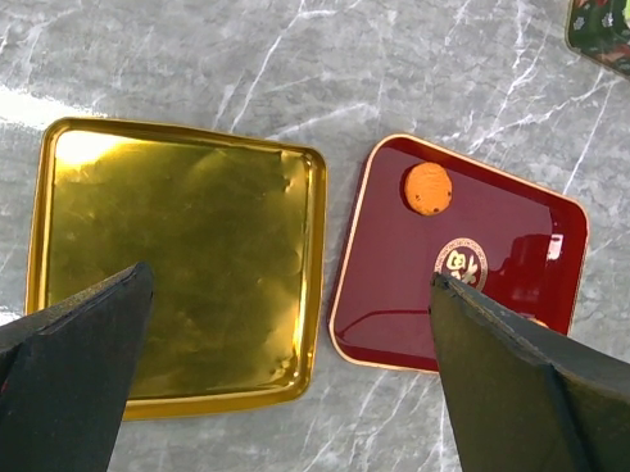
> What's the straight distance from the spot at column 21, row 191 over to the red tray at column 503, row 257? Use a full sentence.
As the crow flies, the spot at column 21, row 191 to the red tray at column 503, row 257 is 14.3 inches.
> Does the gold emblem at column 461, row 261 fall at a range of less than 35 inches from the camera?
yes
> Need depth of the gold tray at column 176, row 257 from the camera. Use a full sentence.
The distance between the lens and the gold tray at column 176, row 257 is 12.5 inches.
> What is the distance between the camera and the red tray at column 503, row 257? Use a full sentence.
By my estimate, the red tray at column 503, row 257 is 17.0 inches from the camera.
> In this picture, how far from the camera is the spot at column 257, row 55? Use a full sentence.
The spot at column 257, row 55 sits 13.0 inches from the camera.
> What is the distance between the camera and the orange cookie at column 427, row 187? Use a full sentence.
The orange cookie at column 427, row 187 appears at a camera distance of 15.2 inches.
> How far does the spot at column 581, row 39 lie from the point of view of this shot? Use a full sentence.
Looking through the camera, the spot at column 581, row 39 is about 17.4 inches away.
